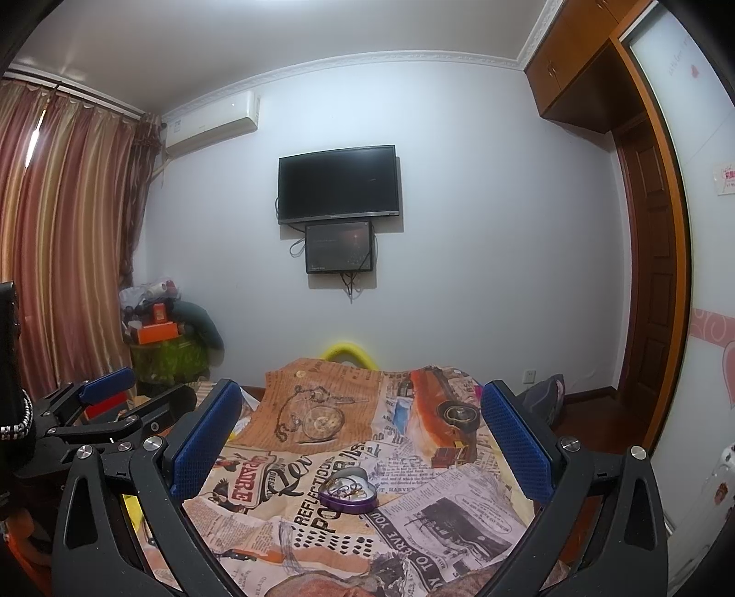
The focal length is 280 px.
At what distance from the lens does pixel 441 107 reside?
4.683 feet

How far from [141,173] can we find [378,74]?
194.0 cm

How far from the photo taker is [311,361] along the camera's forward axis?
3.510ft

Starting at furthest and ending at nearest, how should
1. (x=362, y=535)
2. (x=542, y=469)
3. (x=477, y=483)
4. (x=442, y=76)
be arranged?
(x=442, y=76) > (x=477, y=483) > (x=362, y=535) > (x=542, y=469)

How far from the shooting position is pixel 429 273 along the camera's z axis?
1575 mm

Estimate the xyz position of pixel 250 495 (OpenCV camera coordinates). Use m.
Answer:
(-0.201, 0.360, 0.415)

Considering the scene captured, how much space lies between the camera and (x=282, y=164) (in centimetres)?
154.7

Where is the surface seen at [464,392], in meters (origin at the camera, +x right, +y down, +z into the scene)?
(0.353, 0.297, 0.868)

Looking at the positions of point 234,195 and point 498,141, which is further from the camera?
point 234,195

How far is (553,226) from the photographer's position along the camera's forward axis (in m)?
1.416

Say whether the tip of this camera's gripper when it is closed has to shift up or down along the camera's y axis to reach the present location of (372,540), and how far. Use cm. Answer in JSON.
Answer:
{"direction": "down", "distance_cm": 31.1}

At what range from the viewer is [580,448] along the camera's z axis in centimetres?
6.5

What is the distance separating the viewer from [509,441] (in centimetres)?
9.4

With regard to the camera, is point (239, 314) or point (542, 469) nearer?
point (542, 469)

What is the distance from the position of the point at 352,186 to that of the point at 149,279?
5.815ft

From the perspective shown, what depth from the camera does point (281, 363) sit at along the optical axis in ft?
5.835

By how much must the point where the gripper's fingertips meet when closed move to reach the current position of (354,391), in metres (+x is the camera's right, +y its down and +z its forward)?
(-0.012, 0.257, 0.796)

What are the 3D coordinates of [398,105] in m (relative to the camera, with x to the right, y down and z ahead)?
(0.252, -1.250, 1.467)

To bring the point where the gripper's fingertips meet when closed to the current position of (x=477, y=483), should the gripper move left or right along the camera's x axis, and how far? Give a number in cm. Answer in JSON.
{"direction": "right", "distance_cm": 21.6}

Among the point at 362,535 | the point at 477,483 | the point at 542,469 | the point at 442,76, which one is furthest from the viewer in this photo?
the point at 442,76

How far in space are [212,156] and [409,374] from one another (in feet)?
6.421

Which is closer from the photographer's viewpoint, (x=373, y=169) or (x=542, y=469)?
(x=542, y=469)

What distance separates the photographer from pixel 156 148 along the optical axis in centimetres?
167.9

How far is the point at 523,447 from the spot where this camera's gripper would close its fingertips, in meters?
0.078

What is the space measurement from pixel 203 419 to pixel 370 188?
61.94 inches

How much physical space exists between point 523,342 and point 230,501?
5.621 feet

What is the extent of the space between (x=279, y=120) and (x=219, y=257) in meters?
1.030
